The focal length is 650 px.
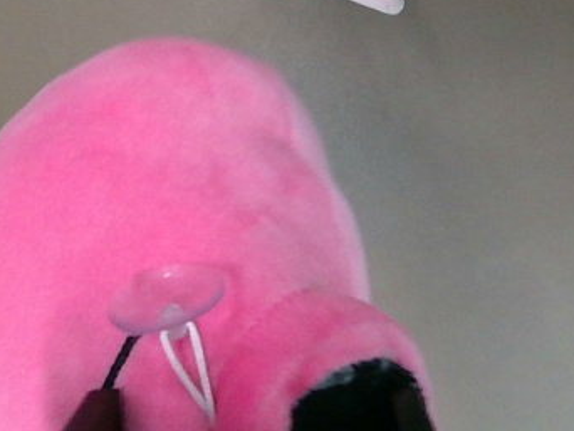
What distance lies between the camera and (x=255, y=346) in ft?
0.471

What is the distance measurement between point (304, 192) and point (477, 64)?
0.377m

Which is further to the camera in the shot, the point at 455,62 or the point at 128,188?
the point at 455,62

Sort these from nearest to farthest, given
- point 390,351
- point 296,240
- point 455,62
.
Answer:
point 390,351 < point 296,240 < point 455,62

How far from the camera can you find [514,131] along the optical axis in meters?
0.551

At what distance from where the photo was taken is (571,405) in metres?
0.804

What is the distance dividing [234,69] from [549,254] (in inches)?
20.77

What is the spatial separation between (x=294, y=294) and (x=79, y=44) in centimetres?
40.1

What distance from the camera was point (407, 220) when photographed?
60.7cm

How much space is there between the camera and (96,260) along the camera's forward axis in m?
0.165

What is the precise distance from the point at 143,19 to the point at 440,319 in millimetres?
430

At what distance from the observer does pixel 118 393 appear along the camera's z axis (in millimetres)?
155

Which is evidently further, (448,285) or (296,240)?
(448,285)

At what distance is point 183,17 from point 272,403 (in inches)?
15.80

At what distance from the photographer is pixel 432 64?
0.509 metres

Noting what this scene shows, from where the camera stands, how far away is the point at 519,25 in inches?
19.36

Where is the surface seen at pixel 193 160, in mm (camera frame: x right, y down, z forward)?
(-25, -15, 176)

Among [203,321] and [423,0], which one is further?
[423,0]

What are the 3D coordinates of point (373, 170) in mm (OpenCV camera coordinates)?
(76, -40, 571)

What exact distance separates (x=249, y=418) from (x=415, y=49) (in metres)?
0.417

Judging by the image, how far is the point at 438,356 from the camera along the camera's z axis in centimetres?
73.2

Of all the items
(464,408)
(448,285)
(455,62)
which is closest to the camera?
(455,62)

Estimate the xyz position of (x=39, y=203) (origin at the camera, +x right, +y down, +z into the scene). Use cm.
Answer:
(-6.6, -0.3, 17.4)
